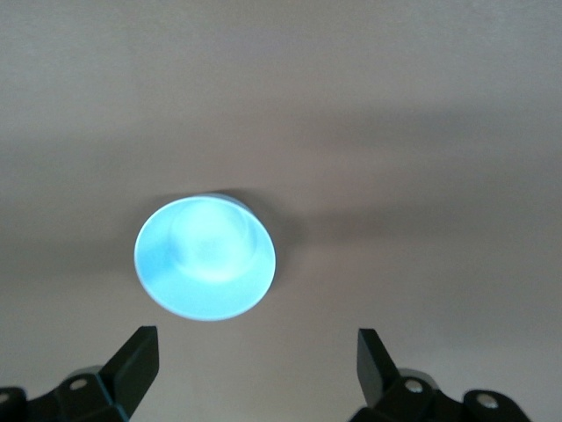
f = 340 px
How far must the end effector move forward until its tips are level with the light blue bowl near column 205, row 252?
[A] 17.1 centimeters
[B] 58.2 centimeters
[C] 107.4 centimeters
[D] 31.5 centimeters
A
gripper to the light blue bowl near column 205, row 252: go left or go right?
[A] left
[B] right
A
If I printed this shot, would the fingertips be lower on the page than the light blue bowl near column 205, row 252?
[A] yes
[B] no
A
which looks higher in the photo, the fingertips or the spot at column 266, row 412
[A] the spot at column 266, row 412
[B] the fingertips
B
